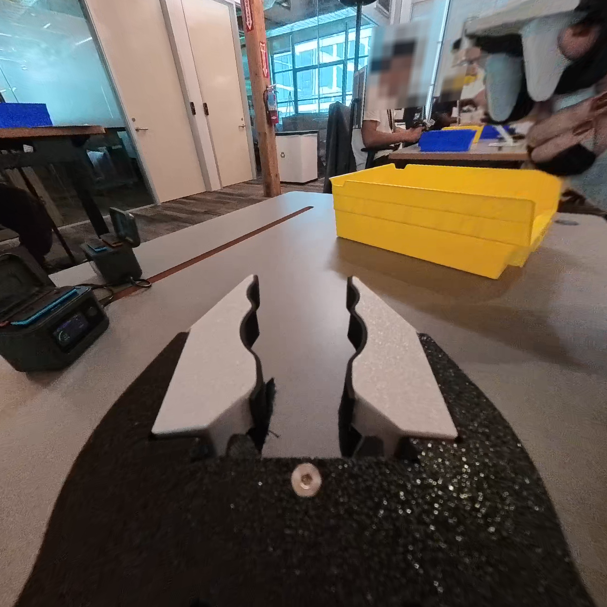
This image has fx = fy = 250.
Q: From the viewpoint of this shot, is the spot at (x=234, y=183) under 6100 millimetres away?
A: yes
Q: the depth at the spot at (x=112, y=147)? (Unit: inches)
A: It's 123.8 inches away.
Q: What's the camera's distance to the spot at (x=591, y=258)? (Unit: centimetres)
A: It's about 37.0 centimetres away.
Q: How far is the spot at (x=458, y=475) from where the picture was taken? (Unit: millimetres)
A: Around 54 millimetres.
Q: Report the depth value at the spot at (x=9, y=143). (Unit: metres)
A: Its depth is about 1.048 metres.
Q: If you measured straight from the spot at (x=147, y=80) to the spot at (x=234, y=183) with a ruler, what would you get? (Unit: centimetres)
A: 175.5 centimetres
